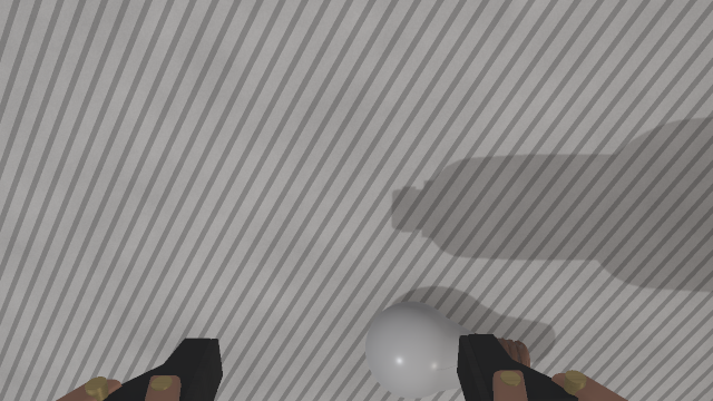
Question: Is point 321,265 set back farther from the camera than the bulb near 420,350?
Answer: Yes

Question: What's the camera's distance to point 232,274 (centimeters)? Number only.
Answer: 25.0

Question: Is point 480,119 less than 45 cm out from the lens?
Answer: Yes

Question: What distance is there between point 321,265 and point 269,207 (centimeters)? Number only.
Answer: 4.0

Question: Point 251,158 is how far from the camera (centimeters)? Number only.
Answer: 22.9

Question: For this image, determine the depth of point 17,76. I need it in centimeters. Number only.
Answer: 21.9

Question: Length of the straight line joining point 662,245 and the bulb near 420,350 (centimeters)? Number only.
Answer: 13.3

